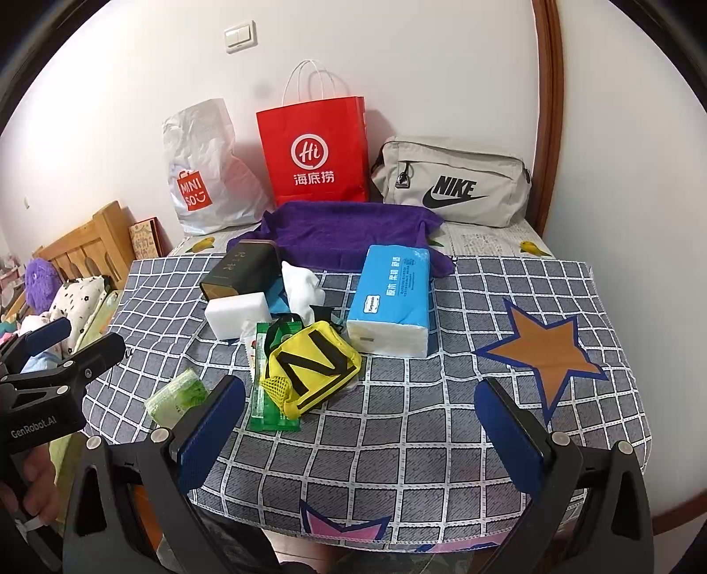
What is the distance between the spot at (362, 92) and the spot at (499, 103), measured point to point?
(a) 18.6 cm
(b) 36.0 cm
b
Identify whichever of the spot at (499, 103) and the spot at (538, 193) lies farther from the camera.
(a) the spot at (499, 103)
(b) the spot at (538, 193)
b
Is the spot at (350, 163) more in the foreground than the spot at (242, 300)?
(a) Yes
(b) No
b
